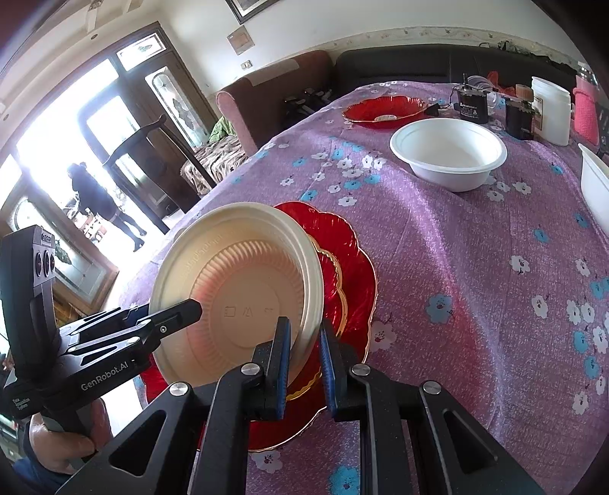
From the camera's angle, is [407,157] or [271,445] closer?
[271,445]

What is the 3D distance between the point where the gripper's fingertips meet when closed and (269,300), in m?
0.048

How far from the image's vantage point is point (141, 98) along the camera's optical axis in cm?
186.1

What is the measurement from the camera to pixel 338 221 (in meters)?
0.165

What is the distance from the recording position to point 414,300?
15.4cm

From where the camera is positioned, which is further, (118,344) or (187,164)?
(187,164)

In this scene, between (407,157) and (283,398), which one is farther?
(407,157)

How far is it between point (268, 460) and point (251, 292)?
5.10 inches

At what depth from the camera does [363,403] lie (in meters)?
0.064

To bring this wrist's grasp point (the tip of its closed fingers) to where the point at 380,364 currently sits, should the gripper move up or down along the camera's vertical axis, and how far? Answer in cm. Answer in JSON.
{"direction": "down", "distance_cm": 3.0}

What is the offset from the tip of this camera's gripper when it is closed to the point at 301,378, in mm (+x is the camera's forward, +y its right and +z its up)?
(-5, 0, -30)

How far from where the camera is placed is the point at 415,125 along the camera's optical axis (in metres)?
0.224

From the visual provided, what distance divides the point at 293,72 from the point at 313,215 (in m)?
1.562

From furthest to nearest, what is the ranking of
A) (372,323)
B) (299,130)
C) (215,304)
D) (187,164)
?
(187,164) → (299,130) → (215,304) → (372,323)

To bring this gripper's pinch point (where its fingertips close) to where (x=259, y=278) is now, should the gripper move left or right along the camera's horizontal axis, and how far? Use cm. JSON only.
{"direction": "left", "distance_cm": 3.2}

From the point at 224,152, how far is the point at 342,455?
7.196ft

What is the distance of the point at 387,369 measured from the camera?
13.2 centimetres

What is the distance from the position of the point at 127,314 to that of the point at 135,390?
105 millimetres

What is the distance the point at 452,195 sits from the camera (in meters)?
0.180

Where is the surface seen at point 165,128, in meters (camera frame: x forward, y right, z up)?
(0.812, -0.621, 0.623)

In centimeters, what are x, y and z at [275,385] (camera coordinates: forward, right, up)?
(7.4, -0.9, -4.3)

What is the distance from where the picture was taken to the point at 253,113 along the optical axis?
3.767 feet

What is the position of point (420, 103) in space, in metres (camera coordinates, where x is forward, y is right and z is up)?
(0.304, 0.214, 0.285)

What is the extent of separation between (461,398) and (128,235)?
10.690 feet

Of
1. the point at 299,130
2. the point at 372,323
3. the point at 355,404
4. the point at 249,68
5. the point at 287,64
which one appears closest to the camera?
the point at 355,404

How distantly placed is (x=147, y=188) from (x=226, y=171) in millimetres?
1584

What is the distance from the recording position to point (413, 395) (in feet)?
0.213
